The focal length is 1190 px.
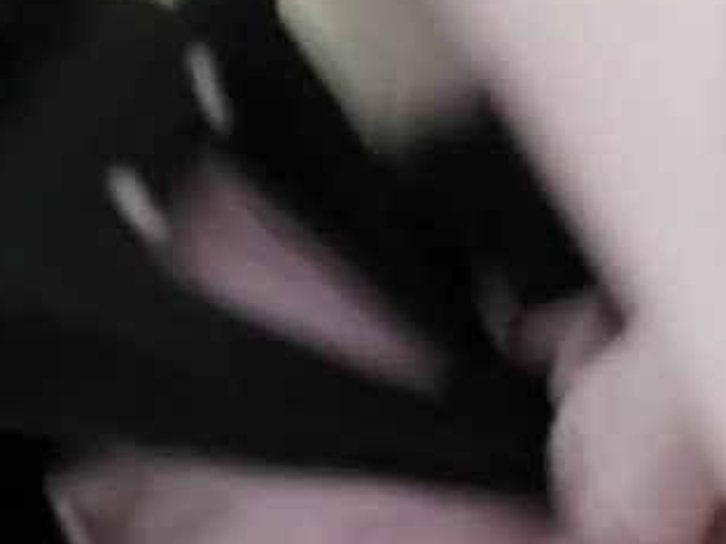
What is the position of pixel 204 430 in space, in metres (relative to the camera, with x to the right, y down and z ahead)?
(-0.018, 0.017, 0.131)

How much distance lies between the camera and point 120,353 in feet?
0.411

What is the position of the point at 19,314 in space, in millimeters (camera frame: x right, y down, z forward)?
(-35, 4, 122)

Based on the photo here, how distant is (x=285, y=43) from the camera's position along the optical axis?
15.6cm

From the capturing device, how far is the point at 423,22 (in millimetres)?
227

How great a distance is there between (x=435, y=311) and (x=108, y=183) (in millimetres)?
48

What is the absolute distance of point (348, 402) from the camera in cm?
13.7

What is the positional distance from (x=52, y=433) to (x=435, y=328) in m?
0.051

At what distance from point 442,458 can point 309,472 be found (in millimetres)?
16

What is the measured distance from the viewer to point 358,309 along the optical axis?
0.152 meters

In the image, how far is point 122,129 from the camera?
0.435 ft

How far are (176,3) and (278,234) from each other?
3.1 cm

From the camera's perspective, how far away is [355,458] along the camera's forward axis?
139 mm

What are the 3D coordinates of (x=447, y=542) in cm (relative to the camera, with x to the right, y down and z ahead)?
(1.0, 3.3, 14.1)

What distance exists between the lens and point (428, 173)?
0.527ft

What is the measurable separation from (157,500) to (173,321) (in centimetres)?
2.8

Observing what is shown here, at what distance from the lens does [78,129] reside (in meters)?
0.130

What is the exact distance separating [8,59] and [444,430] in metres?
0.066
